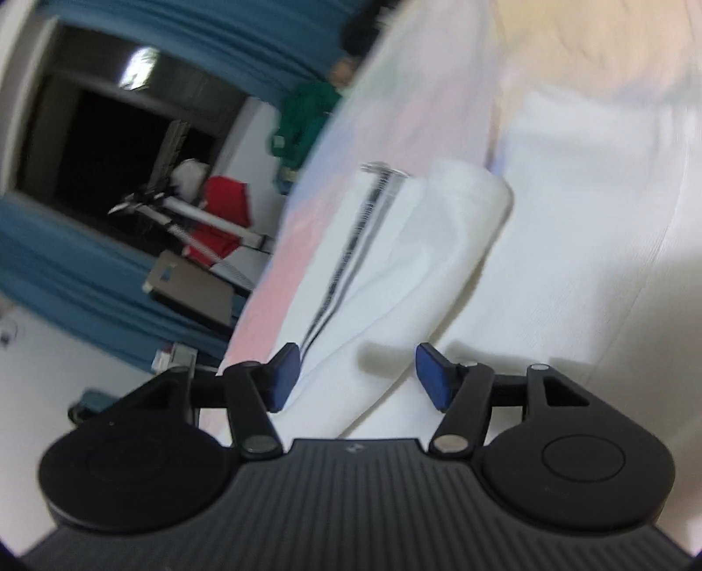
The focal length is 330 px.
- Distance (the surface at 580,355, the surface at 97,279): 218 centimetres.
- the surface at 259,243 z distance from camera: 117 centimetres.
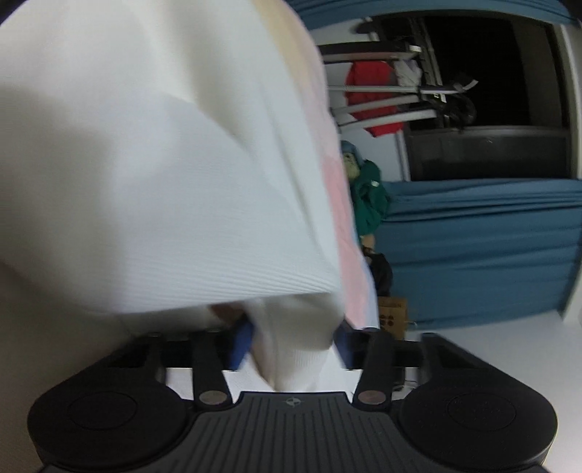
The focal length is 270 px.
- Distance (the surface at 355,213, the surface at 444,234): 81 centimetres.
- the surface at 491,276 z distance from camera: 163 centimetres.
